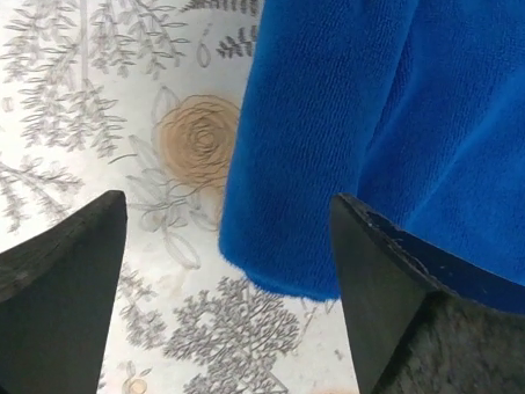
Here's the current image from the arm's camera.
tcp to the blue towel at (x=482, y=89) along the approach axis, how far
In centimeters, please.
5.6
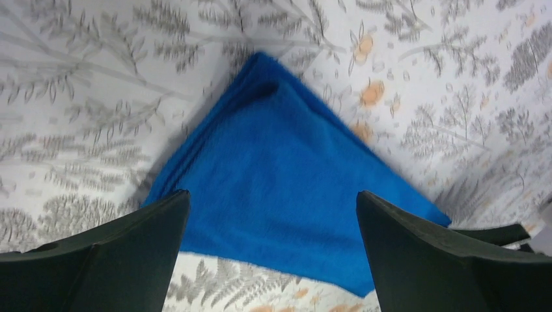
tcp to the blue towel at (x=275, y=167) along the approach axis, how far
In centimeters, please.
4.3
